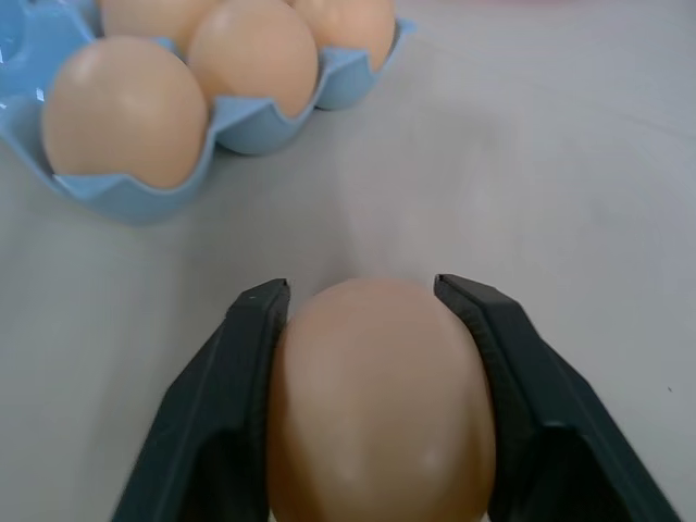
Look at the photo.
| the egg near (375, 402) / the spot at (394, 134) distance | 13 centimetres |
| Euclidean the spot at (209, 248)–the spot at (309, 44) | 7 centimetres |
| true distance the spot at (331, 501) to the spot at (214, 79) | 12 centimetres |
| the egg near (375, 402) camera distance | 6 centimetres |
| depth at the spot at (214, 79) | 13 centimetres |
